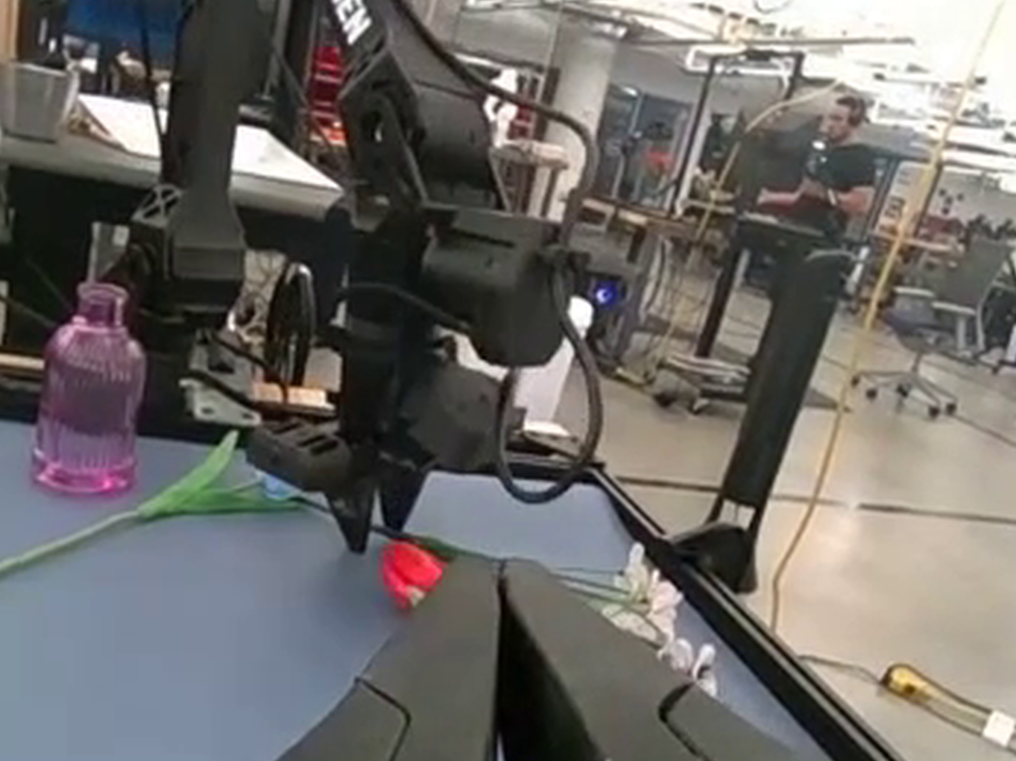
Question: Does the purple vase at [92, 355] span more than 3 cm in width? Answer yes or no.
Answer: Yes

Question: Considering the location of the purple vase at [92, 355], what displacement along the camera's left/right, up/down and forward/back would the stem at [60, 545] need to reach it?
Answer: 0.3 cm to the right, then 11.0 cm up, then 4.4 cm forward

